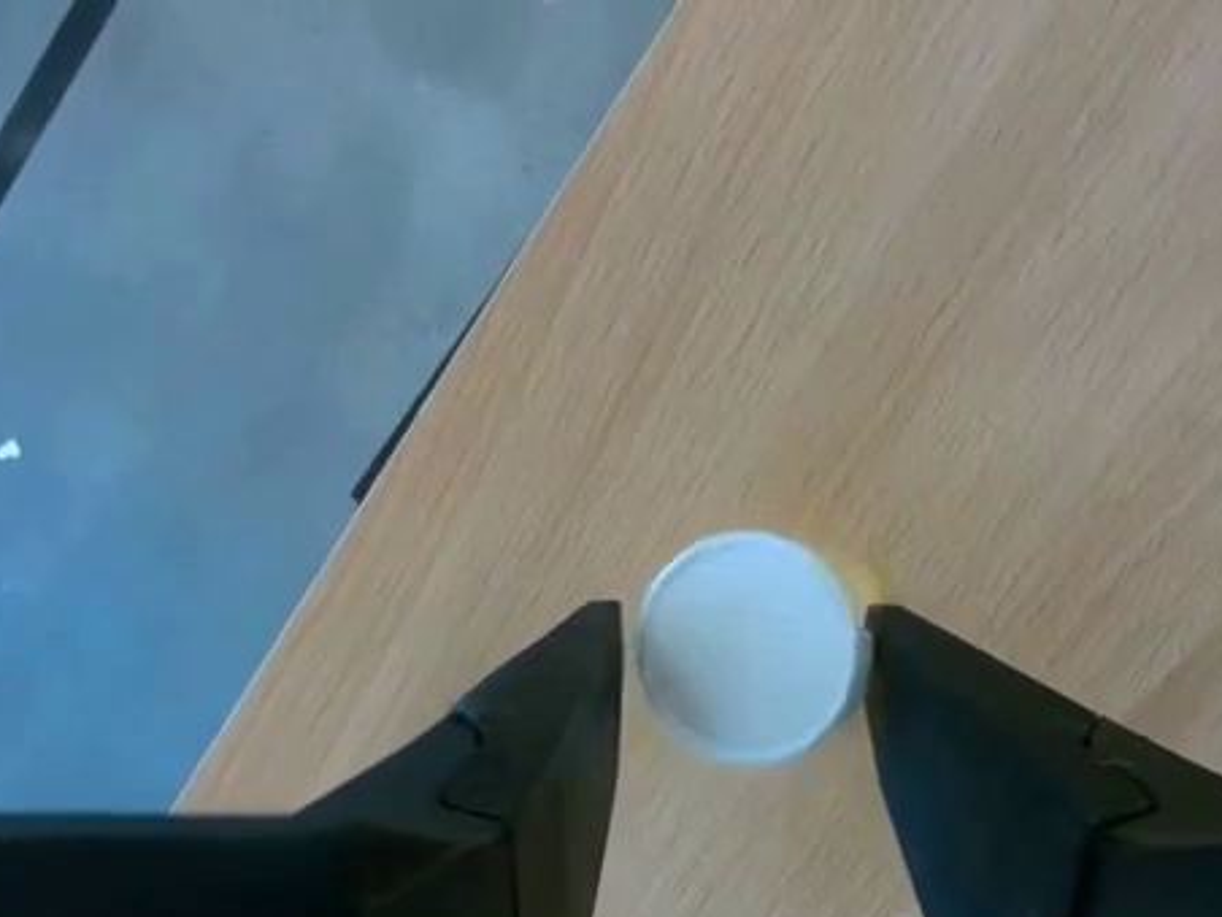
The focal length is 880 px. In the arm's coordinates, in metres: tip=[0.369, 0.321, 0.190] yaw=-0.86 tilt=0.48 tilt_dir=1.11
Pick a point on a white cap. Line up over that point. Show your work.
White cap: pixel (674, 710)
Spot straight below the gripper: (760, 647)
Gap right in the picture ≈ -0.008 m
Gap up in the picture ≈ -0.006 m
Picture right, in the arm's axes = (cos(yaw), sin(yaw)) = (cos(-0.86), sin(-0.86)) = (0.652, -0.758)
Picture up, in the arm's axes = (-sin(yaw), cos(yaw)) = (0.758, 0.652)
Move = gap right × picture right + gap up × picture up = -0.008 × (0.652, -0.758) + (-0.006) × (0.758, 0.652) = (-0.010, 0.002) m
Goal = tip + move = (0.369, 0.321) + (-0.010, 0.002) = (0.359, 0.323) m
Length of the move = √((-0.010)² + 0.002²) = 0.010 m
Lined up before moving (within 0.02 m)? 0.010 < 0.02, so yes
